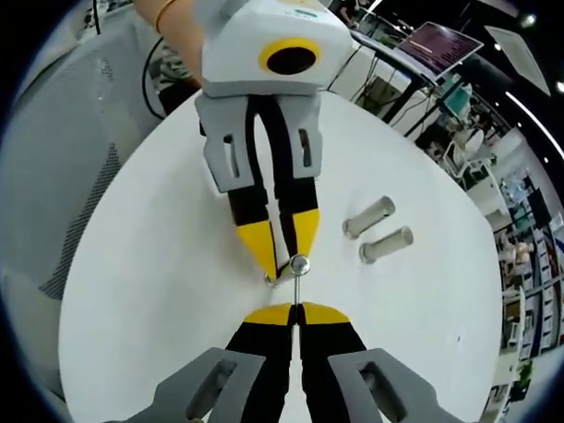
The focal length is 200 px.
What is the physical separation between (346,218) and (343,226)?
0.013 m

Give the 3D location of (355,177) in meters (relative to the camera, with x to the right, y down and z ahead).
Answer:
(0.106, -0.049, 0.265)

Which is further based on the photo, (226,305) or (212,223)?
(212,223)

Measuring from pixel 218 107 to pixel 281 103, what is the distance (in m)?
0.040

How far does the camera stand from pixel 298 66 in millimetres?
74

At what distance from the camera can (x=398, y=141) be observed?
0.389 m

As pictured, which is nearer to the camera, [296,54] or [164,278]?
[296,54]

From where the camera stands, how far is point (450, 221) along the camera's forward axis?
0.331 meters

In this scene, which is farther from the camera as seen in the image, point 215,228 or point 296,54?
point 215,228

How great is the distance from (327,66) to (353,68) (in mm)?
1982

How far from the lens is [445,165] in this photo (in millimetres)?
1527

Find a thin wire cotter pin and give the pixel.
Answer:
[297,288]

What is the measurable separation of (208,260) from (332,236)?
130mm

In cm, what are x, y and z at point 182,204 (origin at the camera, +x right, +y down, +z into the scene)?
(-9.6, -0.7, 17.1)

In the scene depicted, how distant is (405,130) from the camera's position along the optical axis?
61.25 inches

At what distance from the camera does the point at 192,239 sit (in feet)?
0.525

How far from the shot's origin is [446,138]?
148.6 cm

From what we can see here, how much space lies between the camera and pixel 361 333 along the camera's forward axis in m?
0.163
